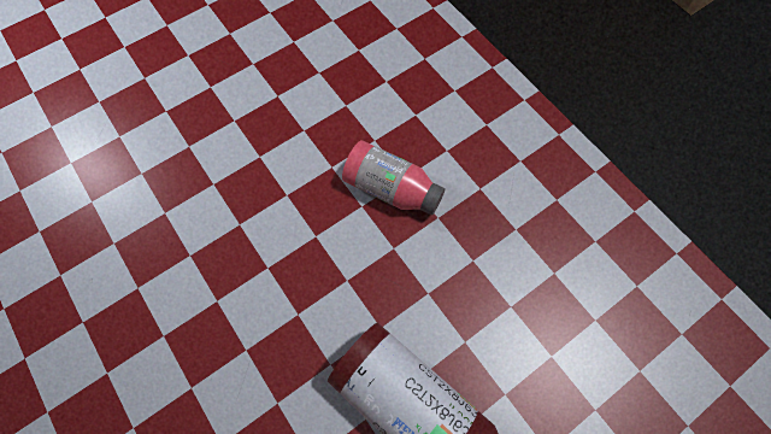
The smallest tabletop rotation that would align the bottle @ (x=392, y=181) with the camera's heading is 62°.
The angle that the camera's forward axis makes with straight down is 22°.
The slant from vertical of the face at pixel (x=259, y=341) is 90°.
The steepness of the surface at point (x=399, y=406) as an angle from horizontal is 15°.
